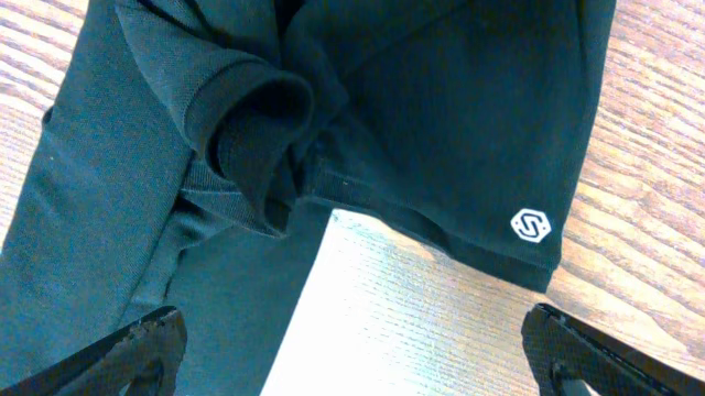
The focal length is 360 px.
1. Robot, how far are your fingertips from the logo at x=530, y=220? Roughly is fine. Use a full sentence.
Distance from the claw tips to the logo at x=530, y=220 is estimated at 131 millimeters.
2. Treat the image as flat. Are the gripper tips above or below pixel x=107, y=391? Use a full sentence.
In the image, the gripper tips are above pixel x=107, y=391.
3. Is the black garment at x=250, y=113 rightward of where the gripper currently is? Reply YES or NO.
NO
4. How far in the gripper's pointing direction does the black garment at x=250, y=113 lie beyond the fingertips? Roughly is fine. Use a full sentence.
The axial distance from the jaws to the black garment at x=250, y=113 is 53 millimeters.
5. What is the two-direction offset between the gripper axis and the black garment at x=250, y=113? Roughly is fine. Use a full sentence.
To line the gripper up with the black garment at x=250, y=113 in its own frame, it should move 35 millimeters left and 44 millimeters up.
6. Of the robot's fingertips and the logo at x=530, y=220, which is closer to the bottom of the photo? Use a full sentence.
The robot's fingertips are nearer the bottom of the photo than the logo at x=530, y=220.
